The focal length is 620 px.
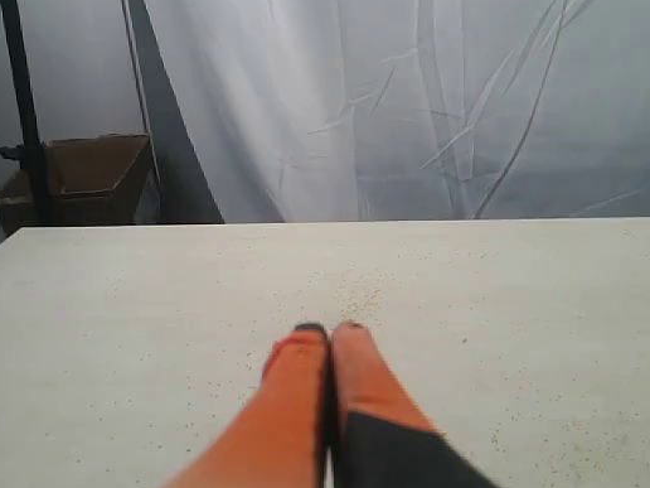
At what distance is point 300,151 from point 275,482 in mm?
770

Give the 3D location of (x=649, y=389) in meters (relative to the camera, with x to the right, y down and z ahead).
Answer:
(0.220, 0.098, 0.432)

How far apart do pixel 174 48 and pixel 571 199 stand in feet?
1.86

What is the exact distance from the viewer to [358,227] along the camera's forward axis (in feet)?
2.27

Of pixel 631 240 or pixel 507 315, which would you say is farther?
pixel 631 240

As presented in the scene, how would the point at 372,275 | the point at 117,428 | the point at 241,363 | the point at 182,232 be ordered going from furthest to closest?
the point at 182,232 > the point at 372,275 > the point at 241,363 > the point at 117,428

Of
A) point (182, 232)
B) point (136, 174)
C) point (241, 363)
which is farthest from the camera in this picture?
point (136, 174)

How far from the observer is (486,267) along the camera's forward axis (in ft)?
1.95

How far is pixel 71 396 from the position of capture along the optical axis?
0.46 meters

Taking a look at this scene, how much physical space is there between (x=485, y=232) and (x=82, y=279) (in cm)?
41.5

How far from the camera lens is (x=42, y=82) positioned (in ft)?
3.28

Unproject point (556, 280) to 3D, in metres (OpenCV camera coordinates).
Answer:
(0.208, 0.032, 0.565)

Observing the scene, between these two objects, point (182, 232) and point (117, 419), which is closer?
point (117, 419)

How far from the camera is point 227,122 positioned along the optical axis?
84.9 cm

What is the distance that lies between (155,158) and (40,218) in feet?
0.87

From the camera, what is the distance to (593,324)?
50.2 centimetres

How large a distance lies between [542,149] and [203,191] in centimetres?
49.6

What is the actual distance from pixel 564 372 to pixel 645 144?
0.45m

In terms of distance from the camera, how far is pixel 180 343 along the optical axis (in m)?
0.51

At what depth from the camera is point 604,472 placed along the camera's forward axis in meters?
0.37

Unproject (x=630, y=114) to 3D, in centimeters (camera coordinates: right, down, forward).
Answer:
(37.4, -15.9, 75.7)

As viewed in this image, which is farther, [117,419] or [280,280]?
[280,280]

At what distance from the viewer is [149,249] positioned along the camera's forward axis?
672 millimetres
